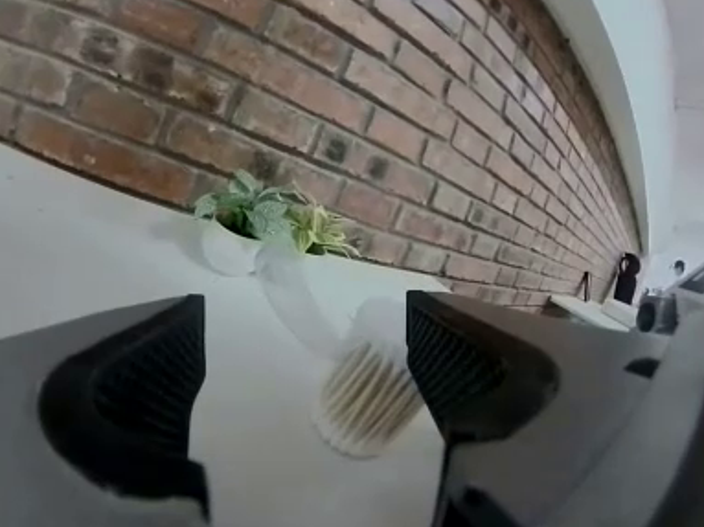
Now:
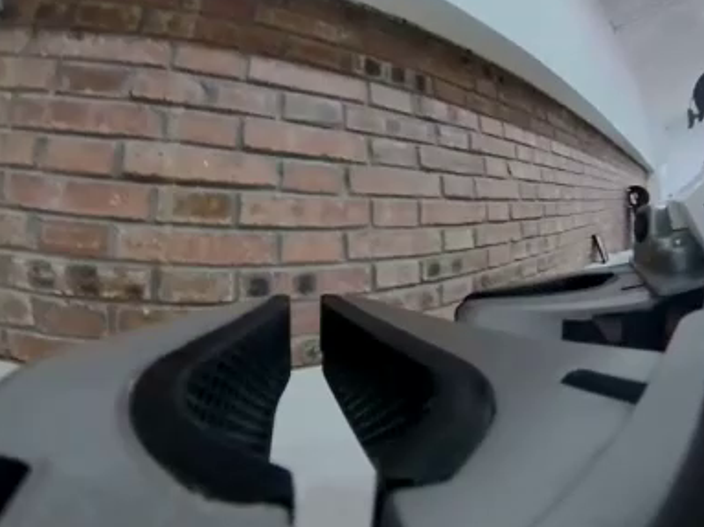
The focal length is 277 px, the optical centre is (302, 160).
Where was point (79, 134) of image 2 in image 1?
out of view
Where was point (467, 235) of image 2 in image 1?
[511, 201]
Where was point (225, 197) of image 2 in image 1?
[338, 45]
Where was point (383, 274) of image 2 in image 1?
[441, 195]
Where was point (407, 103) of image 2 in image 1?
[511, 52]
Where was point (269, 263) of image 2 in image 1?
[354, 131]
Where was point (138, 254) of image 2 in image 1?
[228, 62]
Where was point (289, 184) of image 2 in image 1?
[399, 64]
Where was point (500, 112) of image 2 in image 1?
[571, 110]
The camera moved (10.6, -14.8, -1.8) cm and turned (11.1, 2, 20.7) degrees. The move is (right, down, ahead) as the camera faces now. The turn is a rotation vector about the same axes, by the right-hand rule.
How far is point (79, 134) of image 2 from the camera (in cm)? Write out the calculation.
In image 1: out of view, so can't triangulate
Depth by eye: about 33.9 cm
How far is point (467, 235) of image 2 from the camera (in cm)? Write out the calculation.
In image 1: (511, 201)
Lens distortion: too large to triangulate
Depth by eye: about 57.9 cm
